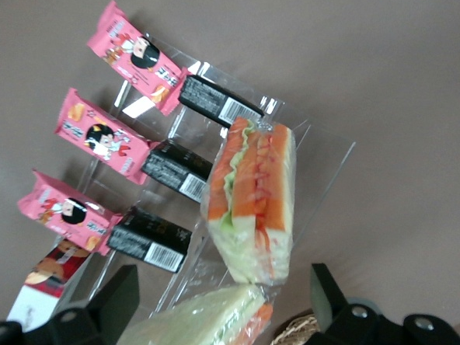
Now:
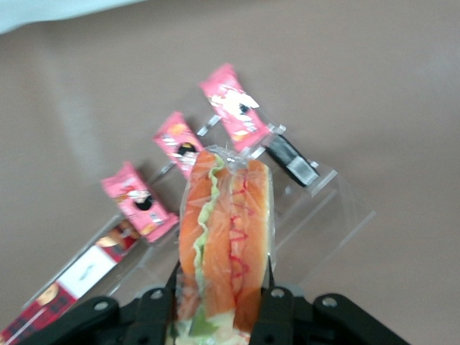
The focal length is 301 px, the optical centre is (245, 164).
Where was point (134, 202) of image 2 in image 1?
[62, 217]
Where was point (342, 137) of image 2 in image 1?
[299, 57]
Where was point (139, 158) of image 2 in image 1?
[61, 159]
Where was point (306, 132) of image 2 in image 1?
[252, 64]
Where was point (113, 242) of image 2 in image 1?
[46, 275]
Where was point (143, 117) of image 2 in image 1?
[45, 109]
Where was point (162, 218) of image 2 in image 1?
[103, 226]
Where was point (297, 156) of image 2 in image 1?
[226, 98]
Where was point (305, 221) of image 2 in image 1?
hidden
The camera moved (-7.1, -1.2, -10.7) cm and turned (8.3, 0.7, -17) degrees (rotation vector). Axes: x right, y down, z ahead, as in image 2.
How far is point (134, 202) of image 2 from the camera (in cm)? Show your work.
In image 1: (62, 217)
Lens distortion: small
Without the rotation = (62, 217) rotated by (-8.3, -0.7, 17) degrees = (38, 204)
Disparity in x = 38 − 134 = -96 px
Pixels from centre = 38 − 245 = -207 px
Depth = (focal length × move right − pixels from centre × move ahead) ÷ disparity = (301 × (-7.1) − (-207) × (-10.7)) ÷ (-96) = (-2137.1 − 2214.9) ÷ (-96) = -4352 ÷ (-96) = 45.3 cm
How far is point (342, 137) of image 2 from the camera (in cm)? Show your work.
In image 1: (299, 57)
Lens distortion: small
Without the rotation = (299, 57) rotated by (-8.3, -0.7, 17) degrees = (315, 122)
Disparity in x = 315 − 342 = -27 px
Pixels from centre = 315 − 245 = 70 px
Depth = (focal length × move right − pixels from centre × move ahead) ÷ disparity = (301 × (-7.1) − 70 × (-10.7)) ÷ (-27) = (-2137.1 − (-749)) ÷ (-27) = -1388.1 ÷ (-27) = 51.4 cm
